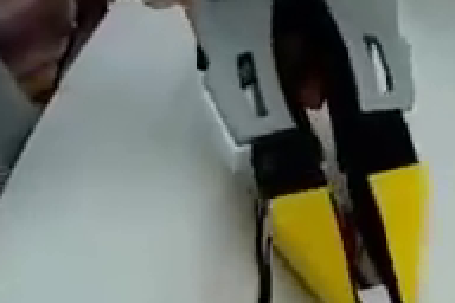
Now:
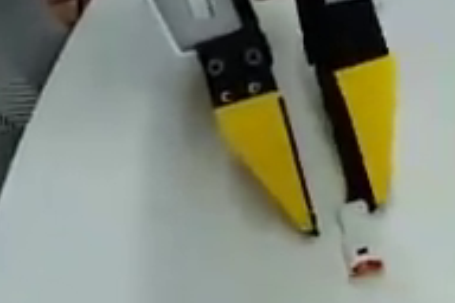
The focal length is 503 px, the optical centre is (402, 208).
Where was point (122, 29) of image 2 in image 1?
[86, 114]
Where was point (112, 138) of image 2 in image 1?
[70, 223]
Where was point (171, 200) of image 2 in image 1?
[115, 284]
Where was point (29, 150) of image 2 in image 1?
out of view
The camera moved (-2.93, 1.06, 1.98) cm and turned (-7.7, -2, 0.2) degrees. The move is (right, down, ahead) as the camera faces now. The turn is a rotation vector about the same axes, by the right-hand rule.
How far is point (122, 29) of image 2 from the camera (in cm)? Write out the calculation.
Same point in image 1: (86, 114)
Lens distortion: too large to triangulate
Estimated depth: about 26.8 cm
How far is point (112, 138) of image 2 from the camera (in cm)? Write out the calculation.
Same point in image 1: (70, 223)
Lens distortion: too large to triangulate
Estimated depth: about 20.1 cm
